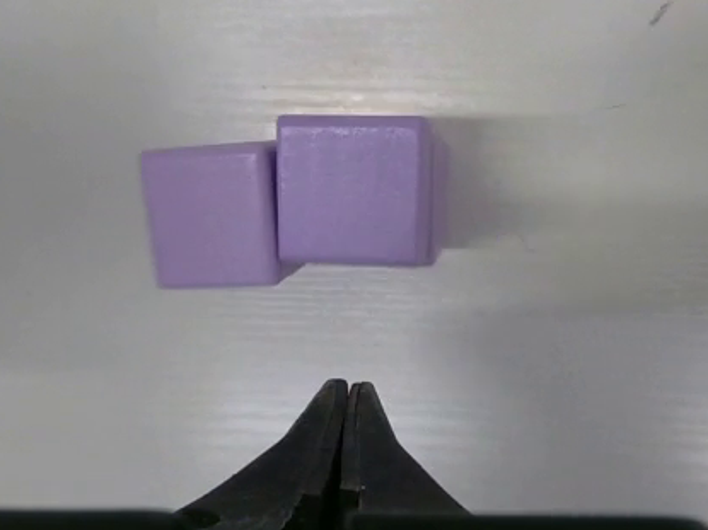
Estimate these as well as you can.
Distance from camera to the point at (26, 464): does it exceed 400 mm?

no

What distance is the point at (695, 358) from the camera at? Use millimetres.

approximately 187 mm

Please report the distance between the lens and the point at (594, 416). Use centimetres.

approximately 19.7 cm

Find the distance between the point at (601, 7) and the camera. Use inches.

approximately 7.0 in

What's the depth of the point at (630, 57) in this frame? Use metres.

approximately 0.178 m

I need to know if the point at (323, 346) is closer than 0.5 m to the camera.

yes

